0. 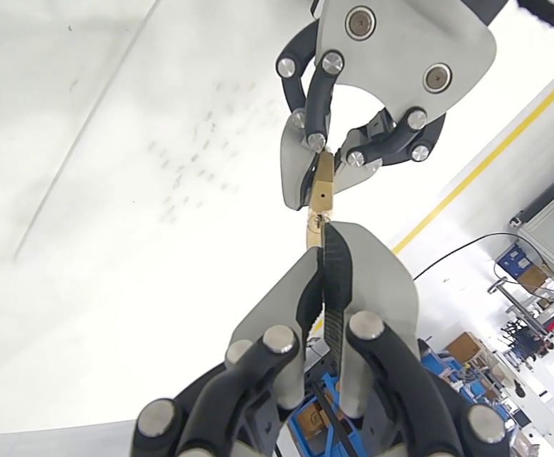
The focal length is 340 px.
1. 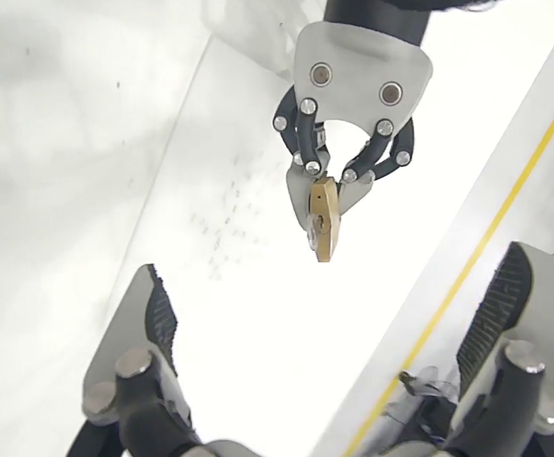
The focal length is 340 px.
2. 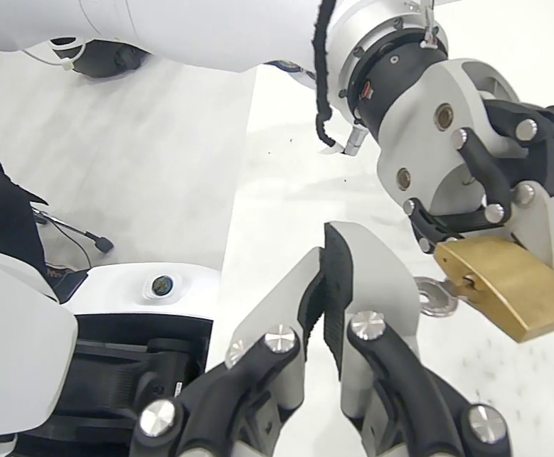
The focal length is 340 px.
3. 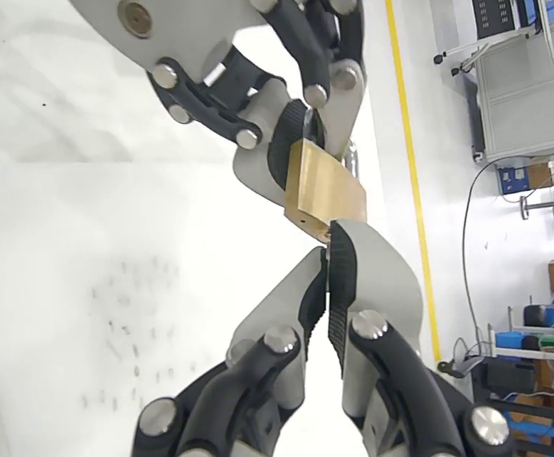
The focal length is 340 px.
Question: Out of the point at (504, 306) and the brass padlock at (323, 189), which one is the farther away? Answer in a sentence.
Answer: Of the point at (504, 306) and the brass padlock at (323, 189), the one sitting further away is the point at (504, 306).

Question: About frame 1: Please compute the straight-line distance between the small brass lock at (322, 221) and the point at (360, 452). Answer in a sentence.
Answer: distance from the small brass lock at (322, 221) to the point at (360, 452) is roughly 2.833 m

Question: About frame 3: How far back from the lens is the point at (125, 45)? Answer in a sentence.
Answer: The scene depth at the point at (125, 45) is 0.115 m.

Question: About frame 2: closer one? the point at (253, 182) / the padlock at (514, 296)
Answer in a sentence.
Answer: Between the padlock at (514, 296) and the point at (253, 182), the nearer to the camera turns out to be the padlock at (514, 296).

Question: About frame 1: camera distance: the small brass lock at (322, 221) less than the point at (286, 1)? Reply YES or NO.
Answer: YES

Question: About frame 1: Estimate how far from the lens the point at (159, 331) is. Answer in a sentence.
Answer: The point at (159, 331) is at a depth of 0.099 m.

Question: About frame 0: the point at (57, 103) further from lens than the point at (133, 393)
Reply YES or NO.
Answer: NO

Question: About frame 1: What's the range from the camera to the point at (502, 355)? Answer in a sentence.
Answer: The camera sees the point at (502, 355) at a depth of 0.070 m.

